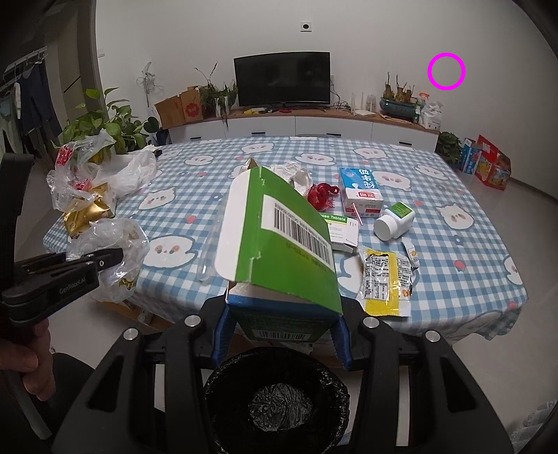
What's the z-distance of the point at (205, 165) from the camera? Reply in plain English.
The z-distance from the camera to the point at (205, 165) is 561 millimeters.
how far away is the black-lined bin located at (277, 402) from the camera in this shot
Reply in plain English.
The scene depth at the black-lined bin located at (277, 402) is 475 millimeters.
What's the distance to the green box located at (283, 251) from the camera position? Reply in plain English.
Seen from the camera, the green box located at (283, 251) lies at a depth of 67 millimeters.
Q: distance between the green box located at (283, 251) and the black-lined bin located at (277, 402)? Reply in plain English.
The actual distance between the green box located at (283, 251) and the black-lined bin located at (277, 402) is close to 647 millimeters.
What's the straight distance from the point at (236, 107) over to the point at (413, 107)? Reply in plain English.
The distance separating the point at (236, 107) and the point at (413, 107) is roughly 1432 millimeters.
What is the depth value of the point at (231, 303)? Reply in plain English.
Relative to the camera, the point at (231, 303) sits at a depth of 79 millimeters.
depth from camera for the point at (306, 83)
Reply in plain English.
The point at (306, 83) is at a depth of 1353 millimeters.
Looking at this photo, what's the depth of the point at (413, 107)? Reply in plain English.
Looking through the camera, the point at (413, 107) is about 1248 millimeters away.
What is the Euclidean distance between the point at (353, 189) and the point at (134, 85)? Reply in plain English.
The point at (353, 189) and the point at (134, 85) are 2487 millimeters apart.
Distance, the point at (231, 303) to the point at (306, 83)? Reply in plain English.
Straight-line distance, the point at (231, 303) to the point at (306, 83): 1697 millimeters.
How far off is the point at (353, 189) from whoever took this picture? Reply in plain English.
The z-distance from the camera to the point at (353, 189) is 360 millimeters.
